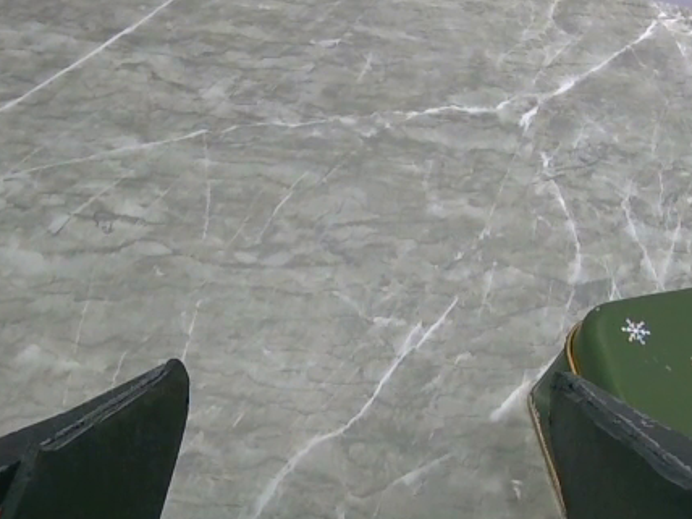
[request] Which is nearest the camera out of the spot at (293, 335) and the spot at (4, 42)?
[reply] the spot at (293, 335)
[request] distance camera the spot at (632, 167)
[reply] 33.4 cm
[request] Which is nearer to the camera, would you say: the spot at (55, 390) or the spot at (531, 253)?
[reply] the spot at (55, 390)
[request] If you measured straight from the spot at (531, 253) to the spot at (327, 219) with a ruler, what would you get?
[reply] 9.6 cm
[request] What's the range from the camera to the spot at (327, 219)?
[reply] 29.6 cm
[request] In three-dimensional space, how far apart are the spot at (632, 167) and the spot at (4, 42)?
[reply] 34.1 cm
